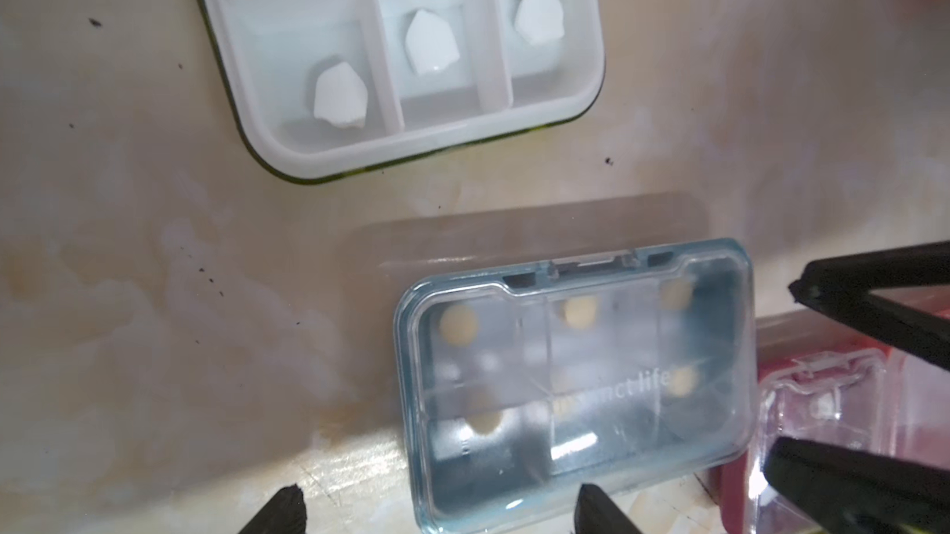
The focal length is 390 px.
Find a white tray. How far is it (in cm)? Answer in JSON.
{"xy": [403, 59], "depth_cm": 10.1}
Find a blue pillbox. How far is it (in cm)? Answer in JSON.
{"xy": [573, 379], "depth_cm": 12.1}
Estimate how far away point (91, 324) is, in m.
0.093
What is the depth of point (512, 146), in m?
0.116
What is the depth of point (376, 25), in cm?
8.7
